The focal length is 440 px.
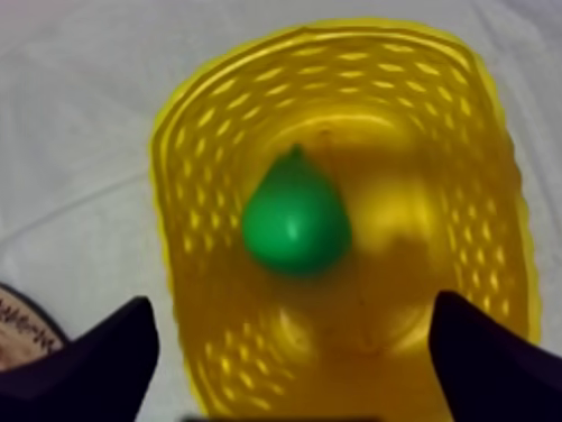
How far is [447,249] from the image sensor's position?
0.281 metres

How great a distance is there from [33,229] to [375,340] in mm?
303

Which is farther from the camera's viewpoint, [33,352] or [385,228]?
[33,352]

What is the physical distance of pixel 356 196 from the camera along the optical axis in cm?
29.9

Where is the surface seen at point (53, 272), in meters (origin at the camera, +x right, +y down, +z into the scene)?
(-0.198, 0.052, 0.339)

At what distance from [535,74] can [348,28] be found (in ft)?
0.585

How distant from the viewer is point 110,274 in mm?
329

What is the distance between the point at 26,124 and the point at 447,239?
37.7 cm

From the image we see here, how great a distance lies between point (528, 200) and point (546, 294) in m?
0.071

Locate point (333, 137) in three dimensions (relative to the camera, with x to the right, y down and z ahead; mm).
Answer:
(37, -52, 304)

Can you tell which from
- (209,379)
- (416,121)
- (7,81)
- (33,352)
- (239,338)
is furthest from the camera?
(7,81)

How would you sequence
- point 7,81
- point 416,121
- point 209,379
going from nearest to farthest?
point 209,379 → point 416,121 → point 7,81

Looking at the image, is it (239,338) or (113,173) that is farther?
(113,173)

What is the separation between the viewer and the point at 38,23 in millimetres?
365

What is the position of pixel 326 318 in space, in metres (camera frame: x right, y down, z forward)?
(0.031, 0.074, 0.296)

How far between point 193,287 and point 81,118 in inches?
8.44

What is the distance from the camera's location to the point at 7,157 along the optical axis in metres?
0.359

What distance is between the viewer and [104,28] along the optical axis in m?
0.350

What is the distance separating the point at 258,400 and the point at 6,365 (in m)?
0.285

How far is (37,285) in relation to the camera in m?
0.342

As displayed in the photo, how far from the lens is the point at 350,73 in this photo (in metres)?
0.253

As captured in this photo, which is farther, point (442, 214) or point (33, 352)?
point (33, 352)

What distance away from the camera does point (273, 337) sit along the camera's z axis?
0.966 ft
